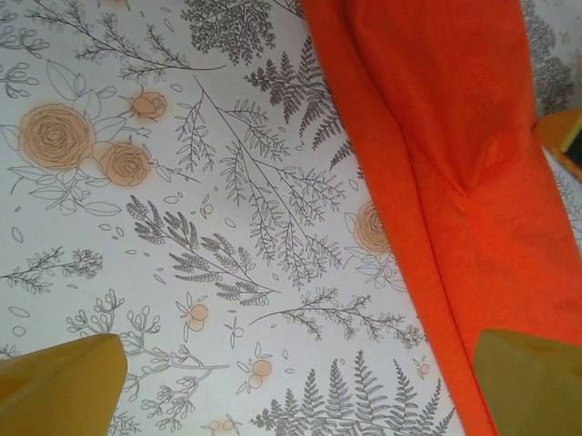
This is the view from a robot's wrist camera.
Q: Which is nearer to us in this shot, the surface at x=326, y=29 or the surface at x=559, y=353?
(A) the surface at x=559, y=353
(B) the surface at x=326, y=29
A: (A)
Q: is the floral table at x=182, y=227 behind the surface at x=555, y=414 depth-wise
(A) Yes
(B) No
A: (A)
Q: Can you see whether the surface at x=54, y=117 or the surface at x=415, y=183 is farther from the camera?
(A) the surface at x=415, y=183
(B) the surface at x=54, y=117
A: (A)
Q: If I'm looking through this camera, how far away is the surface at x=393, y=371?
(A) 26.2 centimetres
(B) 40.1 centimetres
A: (A)
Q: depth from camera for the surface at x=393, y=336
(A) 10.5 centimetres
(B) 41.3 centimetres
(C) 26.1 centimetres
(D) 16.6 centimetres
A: (C)
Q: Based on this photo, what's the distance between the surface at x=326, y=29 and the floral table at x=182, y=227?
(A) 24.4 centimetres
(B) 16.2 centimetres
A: (B)
